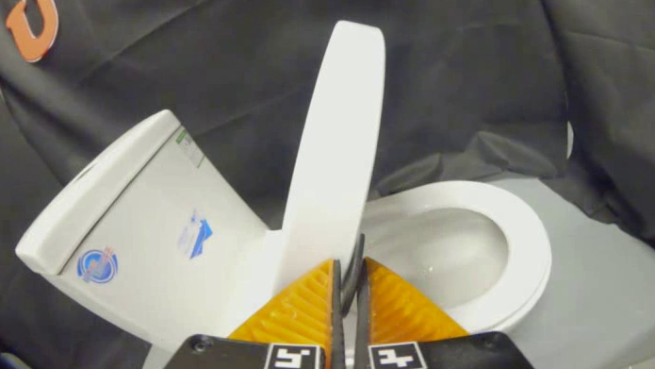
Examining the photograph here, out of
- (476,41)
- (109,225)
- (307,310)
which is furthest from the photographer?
(476,41)

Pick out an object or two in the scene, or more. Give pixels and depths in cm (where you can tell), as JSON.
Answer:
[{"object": "raised toilet lid", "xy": [338, 145]}, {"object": "seat", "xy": [527, 250], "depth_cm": 35.6}]

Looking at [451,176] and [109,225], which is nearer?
[109,225]

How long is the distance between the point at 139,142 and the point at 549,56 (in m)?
1.07

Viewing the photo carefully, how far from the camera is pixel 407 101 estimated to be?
3.011 feet

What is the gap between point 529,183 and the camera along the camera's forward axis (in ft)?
3.11

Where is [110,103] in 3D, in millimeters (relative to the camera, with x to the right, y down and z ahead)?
(-751, -275, 802)

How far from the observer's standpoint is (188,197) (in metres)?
0.44

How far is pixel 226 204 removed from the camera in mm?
533

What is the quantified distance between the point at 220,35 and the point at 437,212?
0.77 m

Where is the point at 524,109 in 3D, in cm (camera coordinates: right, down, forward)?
(67.2, -26.9, 84.8)

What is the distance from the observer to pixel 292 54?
2.618 ft

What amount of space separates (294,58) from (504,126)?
0.77 metres

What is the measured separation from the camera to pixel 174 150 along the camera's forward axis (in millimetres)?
446

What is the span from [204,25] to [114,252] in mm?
740

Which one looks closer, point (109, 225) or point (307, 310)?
point (307, 310)

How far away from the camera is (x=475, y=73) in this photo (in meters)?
0.82

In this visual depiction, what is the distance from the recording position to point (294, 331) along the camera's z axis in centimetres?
9.2
